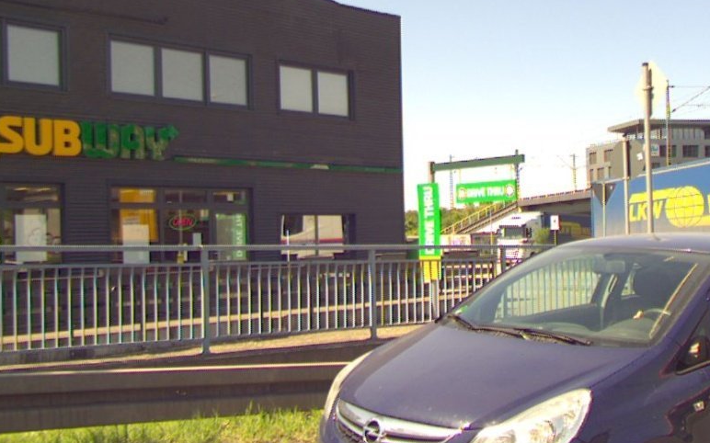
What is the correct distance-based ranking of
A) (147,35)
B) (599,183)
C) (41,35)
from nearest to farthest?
(41,35) < (147,35) < (599,183)

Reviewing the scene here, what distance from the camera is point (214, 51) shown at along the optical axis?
1991 cm

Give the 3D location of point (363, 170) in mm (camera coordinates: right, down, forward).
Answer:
(233, -1223, 22880)

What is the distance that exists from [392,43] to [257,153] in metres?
5.39

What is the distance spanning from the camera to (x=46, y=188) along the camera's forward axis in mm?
19735

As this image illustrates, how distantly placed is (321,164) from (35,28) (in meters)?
7.28

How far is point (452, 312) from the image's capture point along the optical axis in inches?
199

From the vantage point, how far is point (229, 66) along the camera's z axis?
20.3 m

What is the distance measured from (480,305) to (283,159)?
53.4ft

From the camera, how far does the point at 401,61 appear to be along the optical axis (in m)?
24.0

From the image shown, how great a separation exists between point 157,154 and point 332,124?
5.07 meters

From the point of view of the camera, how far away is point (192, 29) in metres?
19.5

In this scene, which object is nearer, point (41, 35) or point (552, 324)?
point (552, 324)

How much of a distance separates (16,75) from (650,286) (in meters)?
14.2

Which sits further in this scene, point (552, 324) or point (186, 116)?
point (186, 116)

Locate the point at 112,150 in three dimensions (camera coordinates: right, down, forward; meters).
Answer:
(-4.76, -1.34, 17.93)

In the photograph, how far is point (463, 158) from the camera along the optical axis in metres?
19.1

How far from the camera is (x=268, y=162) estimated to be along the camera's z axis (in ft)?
67.9

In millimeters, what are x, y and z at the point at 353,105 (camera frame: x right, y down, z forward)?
(-37, -2787, 22718)

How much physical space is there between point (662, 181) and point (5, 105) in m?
22.0

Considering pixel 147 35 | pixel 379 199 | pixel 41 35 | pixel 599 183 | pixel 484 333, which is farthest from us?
pixel 599 183

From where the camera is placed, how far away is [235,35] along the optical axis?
20.2 metres

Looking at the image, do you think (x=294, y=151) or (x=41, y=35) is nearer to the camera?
(x=41, y=35)
